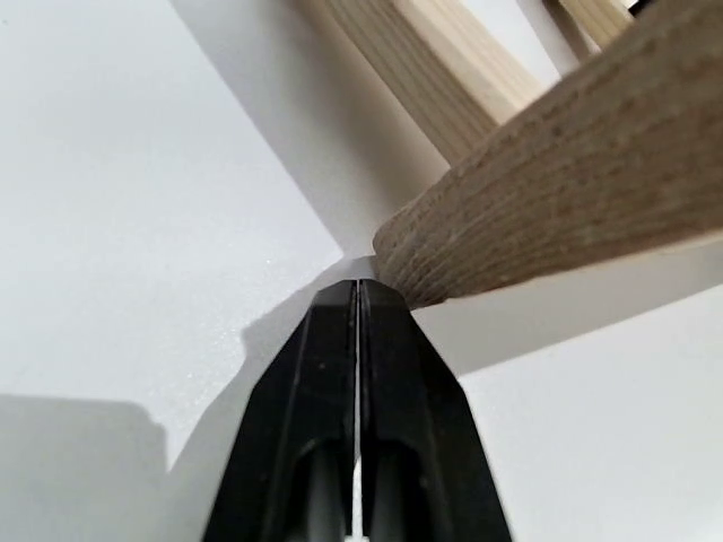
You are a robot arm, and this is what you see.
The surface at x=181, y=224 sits 95 mm from the camera.
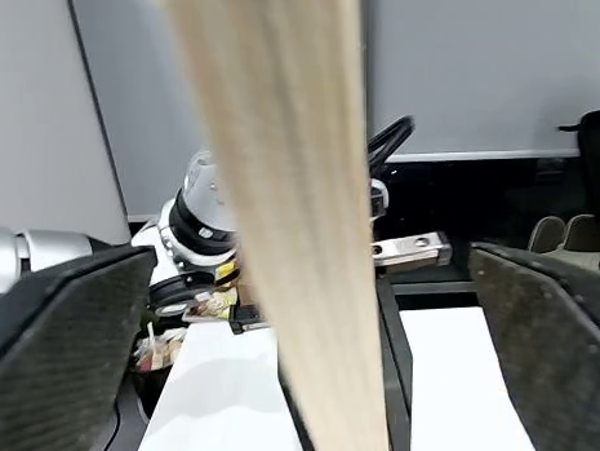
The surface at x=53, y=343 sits 63 mm from the camera.
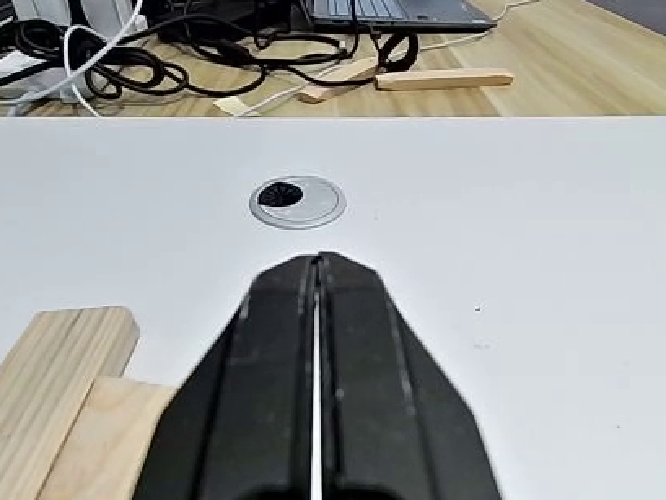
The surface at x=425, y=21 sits 632 mm from the camera.
